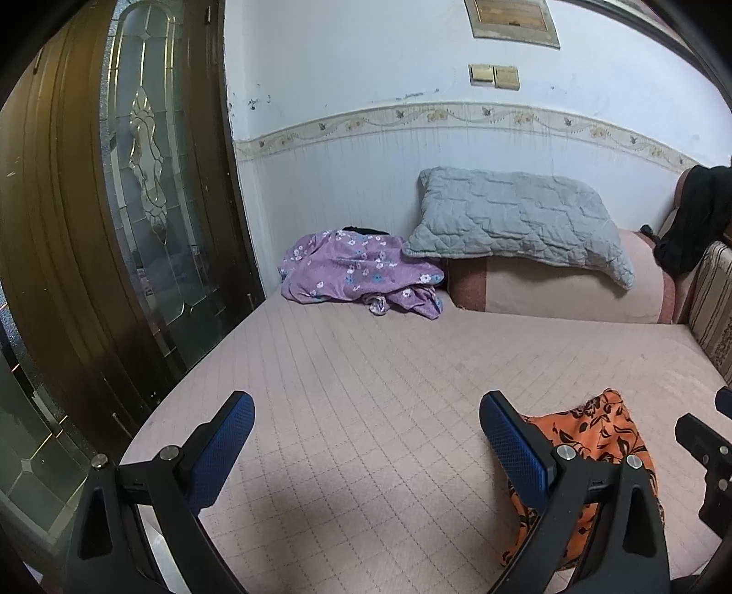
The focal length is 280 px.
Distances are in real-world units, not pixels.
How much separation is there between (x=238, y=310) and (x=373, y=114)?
38.26 inches

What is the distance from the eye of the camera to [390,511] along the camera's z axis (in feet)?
0.930

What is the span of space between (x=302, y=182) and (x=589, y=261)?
1048mm

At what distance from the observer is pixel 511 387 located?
447 mm

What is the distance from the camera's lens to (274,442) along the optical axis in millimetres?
393

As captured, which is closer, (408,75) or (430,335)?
(430,335)

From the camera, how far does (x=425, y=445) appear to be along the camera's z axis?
0.371 meters

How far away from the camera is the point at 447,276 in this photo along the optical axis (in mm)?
784

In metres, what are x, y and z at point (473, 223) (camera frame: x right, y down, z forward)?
(0.257, -0.213, 0.604)

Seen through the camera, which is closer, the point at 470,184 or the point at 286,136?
the point at 470,184

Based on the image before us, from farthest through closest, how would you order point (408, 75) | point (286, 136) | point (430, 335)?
point (286, 136) > point (408, 75) > point (430, 335)

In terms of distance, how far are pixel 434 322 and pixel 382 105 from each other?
77.6 centimetres

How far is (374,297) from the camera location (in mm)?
695

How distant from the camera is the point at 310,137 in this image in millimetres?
928

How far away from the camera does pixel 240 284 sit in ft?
3.772

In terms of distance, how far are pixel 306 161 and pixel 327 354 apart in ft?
2.678

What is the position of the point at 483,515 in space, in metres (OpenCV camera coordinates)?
(0.147, 0.250, 0.259)

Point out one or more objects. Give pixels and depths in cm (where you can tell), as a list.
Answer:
- wooden glass door [115, 206]
- crumpled purple flowered garment [362, 274]: 72.3 cm
